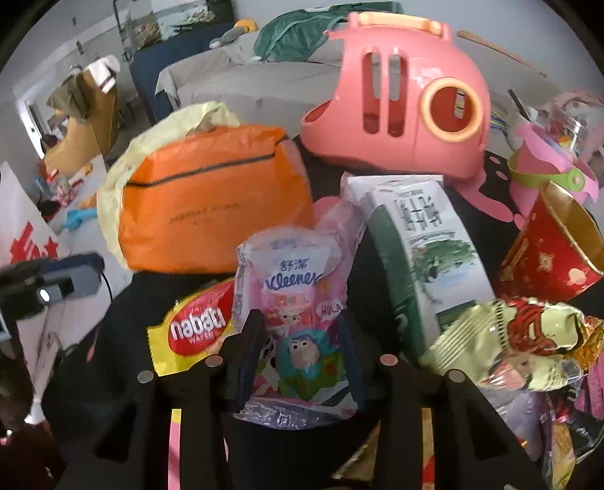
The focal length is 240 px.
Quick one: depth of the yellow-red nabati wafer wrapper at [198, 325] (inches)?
Approximately 4.4 in.
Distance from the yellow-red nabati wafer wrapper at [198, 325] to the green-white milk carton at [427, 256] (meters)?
Looks like 0.136 m.
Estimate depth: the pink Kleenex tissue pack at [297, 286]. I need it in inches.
Somewhere near 4.7 in.
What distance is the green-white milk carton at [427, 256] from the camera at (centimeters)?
I'd say 12.6 cm.
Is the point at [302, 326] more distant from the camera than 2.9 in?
Yes
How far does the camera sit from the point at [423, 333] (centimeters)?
The depth is 9.9 cm.
